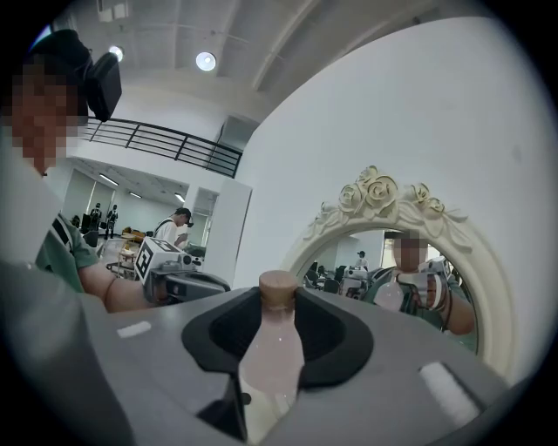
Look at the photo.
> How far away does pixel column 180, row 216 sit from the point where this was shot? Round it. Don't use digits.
one hundred thirty-three centimetres
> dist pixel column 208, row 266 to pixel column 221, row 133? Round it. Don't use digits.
three hundred eighty centimetres
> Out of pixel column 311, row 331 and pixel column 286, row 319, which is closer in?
pixel column 311, row 331
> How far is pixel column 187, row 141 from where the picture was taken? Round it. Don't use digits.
two hundred ninety-three centimetres
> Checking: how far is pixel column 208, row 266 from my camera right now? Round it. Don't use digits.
eighty-four centimetres
